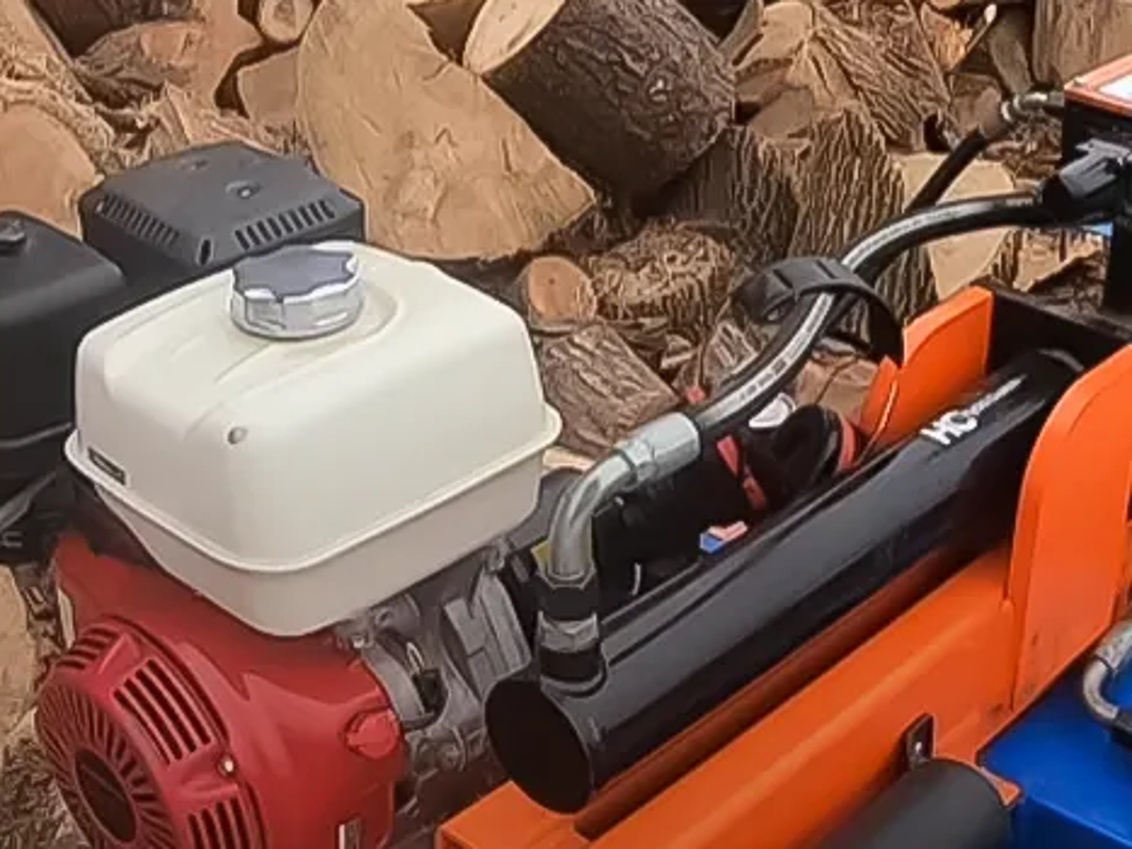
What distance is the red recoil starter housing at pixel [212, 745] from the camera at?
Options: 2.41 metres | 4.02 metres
2.41 metres

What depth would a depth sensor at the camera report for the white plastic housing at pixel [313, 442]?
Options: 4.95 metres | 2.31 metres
2.31 metres

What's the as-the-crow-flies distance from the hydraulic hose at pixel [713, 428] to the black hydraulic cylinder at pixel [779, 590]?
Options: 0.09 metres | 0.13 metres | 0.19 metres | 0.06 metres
0.19 metres

